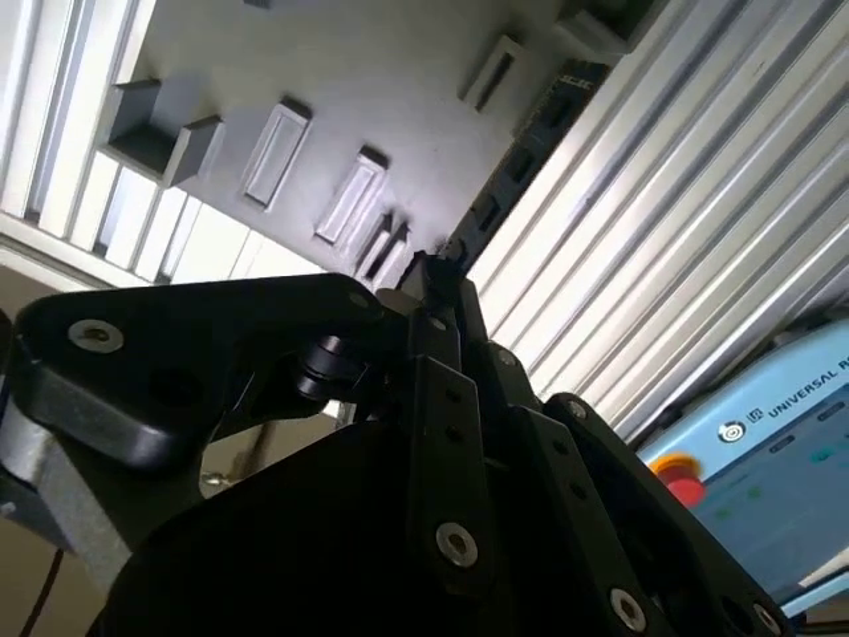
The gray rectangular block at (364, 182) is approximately 2.0 centimeters in width.
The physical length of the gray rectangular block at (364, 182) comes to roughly 5.6 centimeters.
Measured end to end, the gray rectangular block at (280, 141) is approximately 5.9 centimeters.
